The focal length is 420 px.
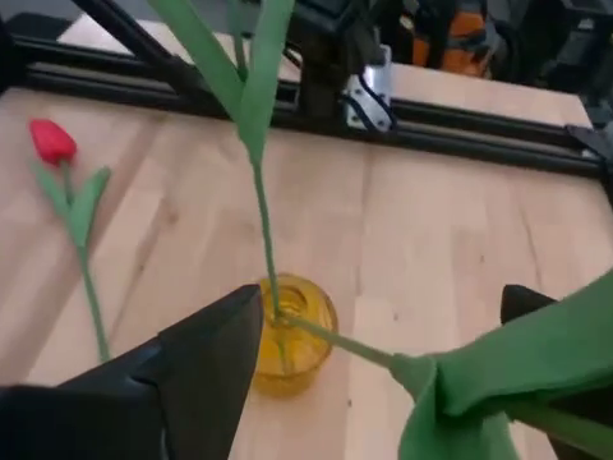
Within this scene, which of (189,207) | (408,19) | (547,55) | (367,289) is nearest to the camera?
(367,289)

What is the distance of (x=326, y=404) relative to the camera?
31.3 centimetres

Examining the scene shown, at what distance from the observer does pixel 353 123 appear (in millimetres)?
484

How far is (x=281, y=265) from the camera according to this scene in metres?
0.39

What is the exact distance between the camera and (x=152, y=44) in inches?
17.61

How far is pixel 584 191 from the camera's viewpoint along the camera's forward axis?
0.47m

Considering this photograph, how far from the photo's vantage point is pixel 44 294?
14.01 inches

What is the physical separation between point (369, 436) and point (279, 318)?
0.418 feet

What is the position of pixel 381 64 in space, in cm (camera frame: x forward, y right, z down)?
(55.4, 10.3, -22.5)

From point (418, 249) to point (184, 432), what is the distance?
0.36 m

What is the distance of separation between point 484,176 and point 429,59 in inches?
50.01

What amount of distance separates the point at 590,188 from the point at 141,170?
1.712 ft

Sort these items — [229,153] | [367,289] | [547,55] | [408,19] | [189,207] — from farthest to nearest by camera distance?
[547,55], [408,19], [229,153], [189,207], [367,289]

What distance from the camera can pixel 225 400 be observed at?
8.3 cm

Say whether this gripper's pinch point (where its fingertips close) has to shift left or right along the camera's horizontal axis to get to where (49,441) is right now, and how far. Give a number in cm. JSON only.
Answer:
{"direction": "left", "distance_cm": 4.5}

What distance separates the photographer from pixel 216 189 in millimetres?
435

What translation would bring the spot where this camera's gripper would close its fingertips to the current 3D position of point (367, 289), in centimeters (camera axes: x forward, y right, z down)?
(26.7, 3.6, 3.5)

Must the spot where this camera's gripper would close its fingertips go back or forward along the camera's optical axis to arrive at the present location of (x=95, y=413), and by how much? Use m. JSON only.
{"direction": "back", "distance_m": 0.061}

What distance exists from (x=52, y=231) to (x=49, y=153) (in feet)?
0.26

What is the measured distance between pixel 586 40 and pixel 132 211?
2.02 meters

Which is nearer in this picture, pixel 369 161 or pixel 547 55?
pixel 369 161

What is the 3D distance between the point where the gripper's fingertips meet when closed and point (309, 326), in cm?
14.5

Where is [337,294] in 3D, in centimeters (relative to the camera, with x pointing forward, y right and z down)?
(37.1, 2.9, 5.8)

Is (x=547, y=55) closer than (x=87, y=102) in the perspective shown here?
No

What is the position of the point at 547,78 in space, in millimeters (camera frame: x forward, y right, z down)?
(1813, 1120, -705)

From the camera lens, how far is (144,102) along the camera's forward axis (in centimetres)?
50.0

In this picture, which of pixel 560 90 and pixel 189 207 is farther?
pixel 560 90
